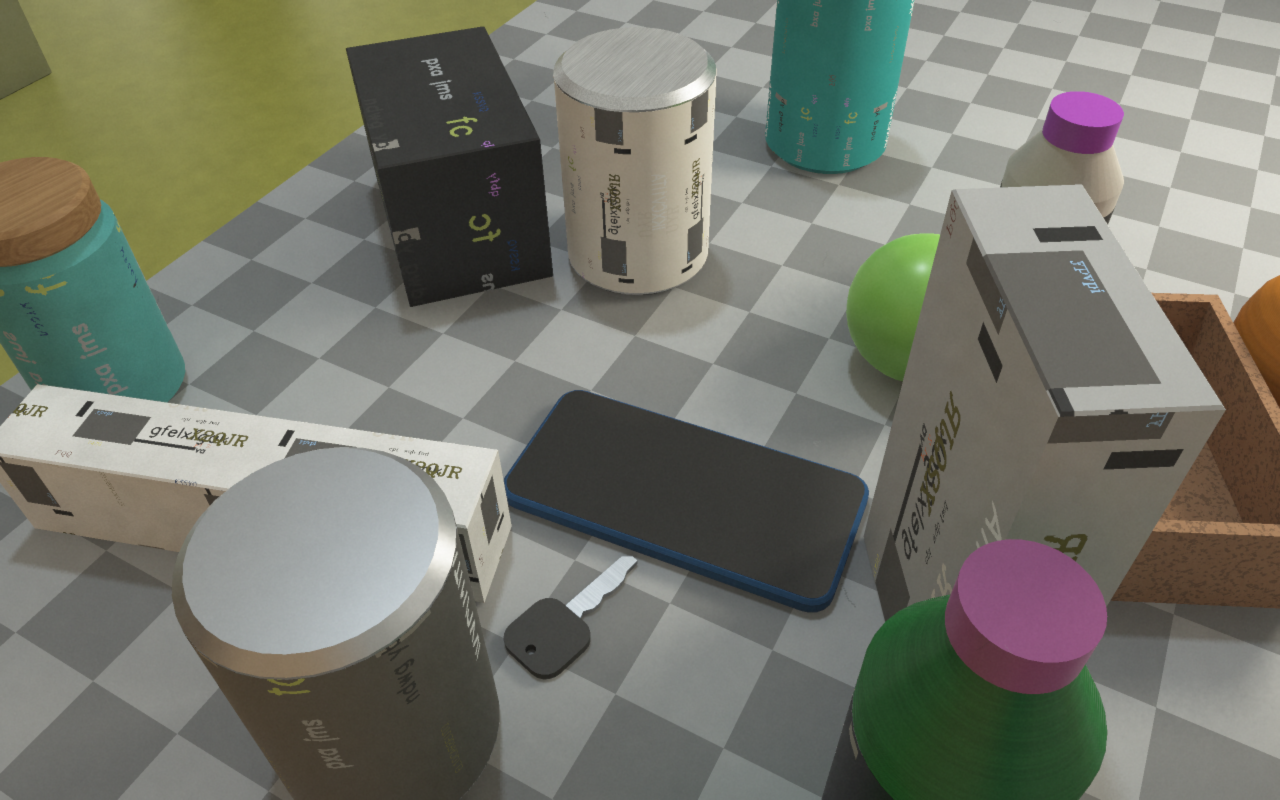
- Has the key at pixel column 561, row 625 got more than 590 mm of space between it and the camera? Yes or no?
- No.
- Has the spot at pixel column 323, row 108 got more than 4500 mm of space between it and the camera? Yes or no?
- No.
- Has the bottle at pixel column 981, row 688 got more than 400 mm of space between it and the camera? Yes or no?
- No.
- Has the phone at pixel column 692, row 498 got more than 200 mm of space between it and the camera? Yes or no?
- Yes.
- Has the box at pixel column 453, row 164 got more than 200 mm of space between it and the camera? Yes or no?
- Yes.
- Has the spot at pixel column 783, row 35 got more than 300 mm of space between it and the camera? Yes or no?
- Yes.
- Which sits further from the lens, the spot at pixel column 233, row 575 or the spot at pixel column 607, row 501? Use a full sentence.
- Between the spot at pixel column 607, row 501 and the spot at pixel column 233, row 575, the greater distance from the camera belongs to the spot at pixel column 607, row 501.
